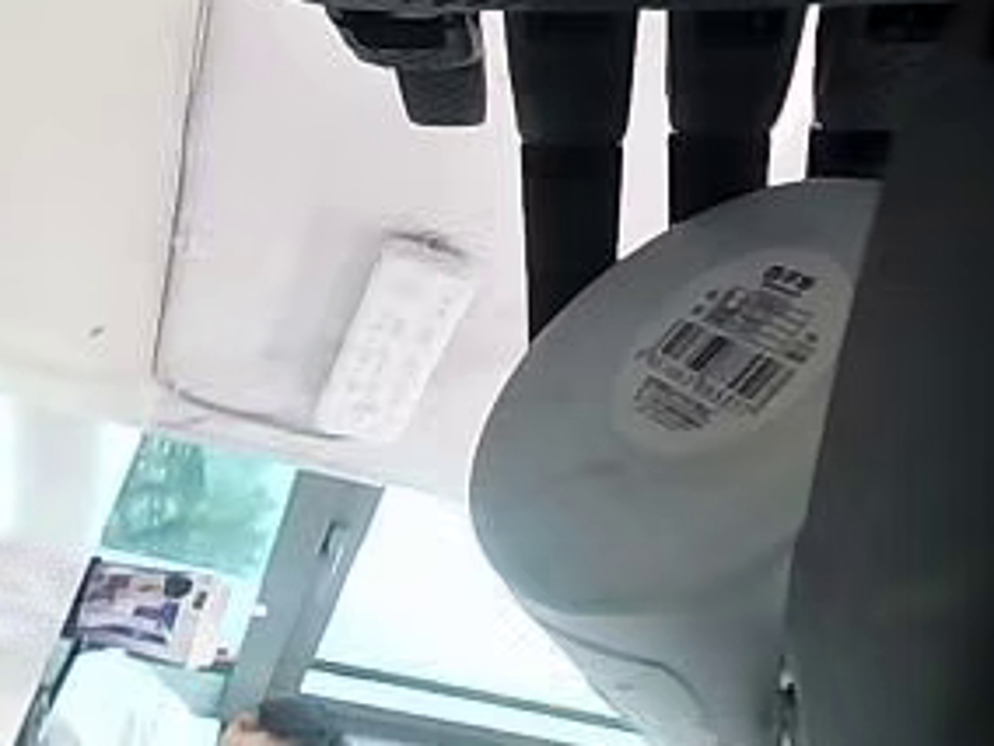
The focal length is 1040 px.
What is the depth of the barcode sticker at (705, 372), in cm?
12.2
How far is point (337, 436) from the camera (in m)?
0.965
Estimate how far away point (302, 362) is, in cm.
90.6
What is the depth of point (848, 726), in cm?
6.6
